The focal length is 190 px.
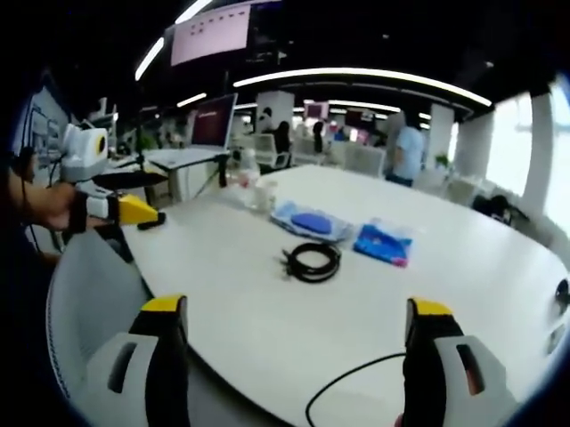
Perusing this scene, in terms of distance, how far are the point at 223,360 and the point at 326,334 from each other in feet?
0.464

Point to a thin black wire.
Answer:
(346, 374)

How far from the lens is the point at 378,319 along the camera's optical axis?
0.240 m

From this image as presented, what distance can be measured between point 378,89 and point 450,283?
6163mm

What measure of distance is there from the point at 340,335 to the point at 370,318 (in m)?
0.059

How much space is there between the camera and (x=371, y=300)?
0.277m

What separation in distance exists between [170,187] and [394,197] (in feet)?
7.788

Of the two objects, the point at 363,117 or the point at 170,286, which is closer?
the point at 170,286

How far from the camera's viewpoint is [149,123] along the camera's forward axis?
3.479m

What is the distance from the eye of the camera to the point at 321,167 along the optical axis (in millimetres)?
1215

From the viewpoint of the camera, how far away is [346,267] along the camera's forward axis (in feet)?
1.162

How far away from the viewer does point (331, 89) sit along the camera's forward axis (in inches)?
192.10

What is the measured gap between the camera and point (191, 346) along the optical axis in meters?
0.179

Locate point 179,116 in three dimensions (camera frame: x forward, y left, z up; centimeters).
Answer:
(411.2, 324.3, 286.6)

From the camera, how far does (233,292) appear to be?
0.280 m

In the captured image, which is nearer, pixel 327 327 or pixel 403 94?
pixel 327 327

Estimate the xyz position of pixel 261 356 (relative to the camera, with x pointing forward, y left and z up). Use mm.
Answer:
(187, 40, -173)

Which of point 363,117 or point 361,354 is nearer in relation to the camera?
point 361,354

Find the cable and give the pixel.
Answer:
(312, 261)
